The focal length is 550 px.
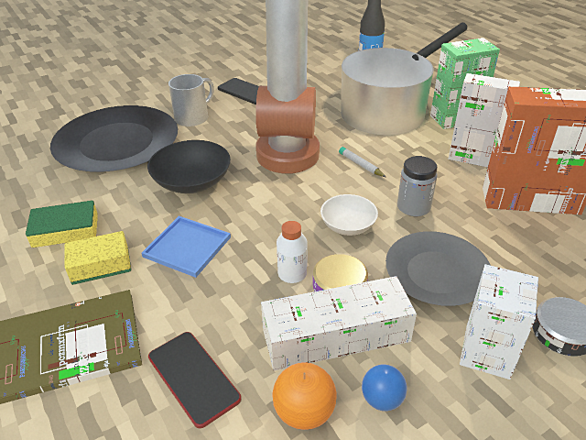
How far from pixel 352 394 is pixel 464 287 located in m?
0.264

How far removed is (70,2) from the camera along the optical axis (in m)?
1.895

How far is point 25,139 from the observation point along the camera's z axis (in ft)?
4.015

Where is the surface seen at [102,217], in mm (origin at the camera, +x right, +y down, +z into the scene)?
(-350, -4, 1015)

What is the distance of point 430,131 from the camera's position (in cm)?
122.6

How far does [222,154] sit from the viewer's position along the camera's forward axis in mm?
1108

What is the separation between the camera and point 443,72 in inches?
46.58

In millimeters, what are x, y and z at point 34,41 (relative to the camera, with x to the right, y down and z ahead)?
(-765, -527, 1640)

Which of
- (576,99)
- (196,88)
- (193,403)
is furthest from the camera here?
(196,88)

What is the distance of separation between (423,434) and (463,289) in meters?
0.256

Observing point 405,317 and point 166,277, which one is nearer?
point 405,317

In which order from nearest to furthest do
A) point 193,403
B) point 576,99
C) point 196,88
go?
point 193,403 → point 576,99 → point 196,88

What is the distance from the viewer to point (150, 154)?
1148 mm

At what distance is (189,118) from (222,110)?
98 mm

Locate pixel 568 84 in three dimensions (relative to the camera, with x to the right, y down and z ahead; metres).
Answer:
(0.687, -0.337, 1.384)

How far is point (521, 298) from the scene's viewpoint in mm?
684

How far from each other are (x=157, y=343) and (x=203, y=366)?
86 millimetres

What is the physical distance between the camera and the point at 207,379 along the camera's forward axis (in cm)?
74.1

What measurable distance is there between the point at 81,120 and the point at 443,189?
81.0 centimetres

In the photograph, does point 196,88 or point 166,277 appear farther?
point 196,88

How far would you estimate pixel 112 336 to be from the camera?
79.2 centimetres

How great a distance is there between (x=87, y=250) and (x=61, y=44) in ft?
3.235
